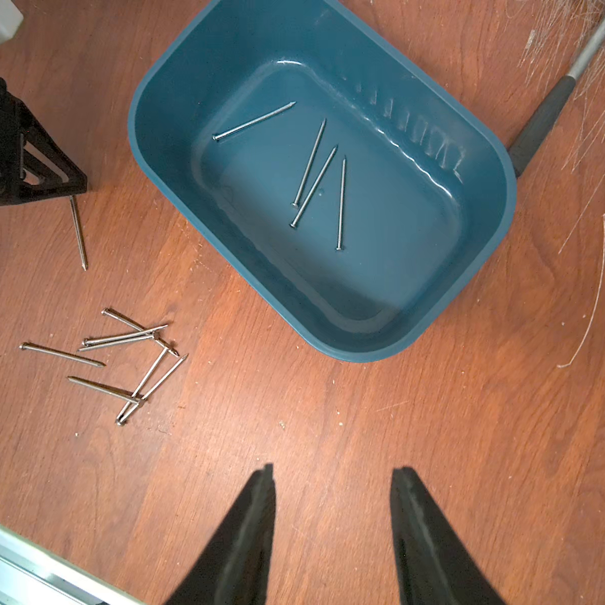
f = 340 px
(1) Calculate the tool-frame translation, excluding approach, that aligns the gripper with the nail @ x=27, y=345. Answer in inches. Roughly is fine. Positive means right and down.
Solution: [-10, 3]
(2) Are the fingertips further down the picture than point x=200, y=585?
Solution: no
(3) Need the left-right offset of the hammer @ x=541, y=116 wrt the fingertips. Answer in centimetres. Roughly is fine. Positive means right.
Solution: 15
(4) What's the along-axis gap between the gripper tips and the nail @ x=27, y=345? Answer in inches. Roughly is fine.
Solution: 7
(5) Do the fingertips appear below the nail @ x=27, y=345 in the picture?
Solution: yes
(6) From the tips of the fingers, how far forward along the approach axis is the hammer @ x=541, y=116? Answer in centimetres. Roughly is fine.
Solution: 22
